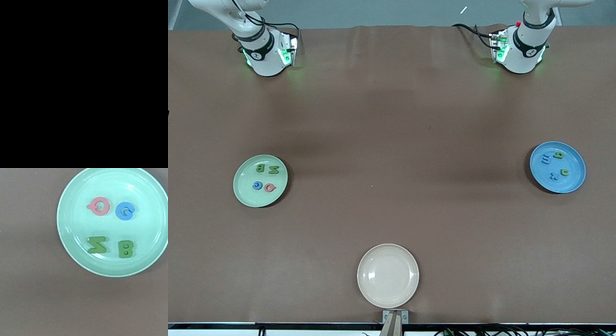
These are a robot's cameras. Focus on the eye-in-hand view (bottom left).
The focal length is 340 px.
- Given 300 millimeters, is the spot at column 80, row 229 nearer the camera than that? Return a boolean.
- False
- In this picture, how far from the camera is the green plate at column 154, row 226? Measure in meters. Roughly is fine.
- 0.58 meters.
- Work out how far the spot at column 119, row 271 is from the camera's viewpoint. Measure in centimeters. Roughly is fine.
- 60 centimeters.
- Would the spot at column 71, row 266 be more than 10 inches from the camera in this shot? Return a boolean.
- True
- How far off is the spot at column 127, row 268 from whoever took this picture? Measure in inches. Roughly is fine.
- 23 inches.
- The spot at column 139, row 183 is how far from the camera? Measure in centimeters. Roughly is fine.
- 56 centimeters.
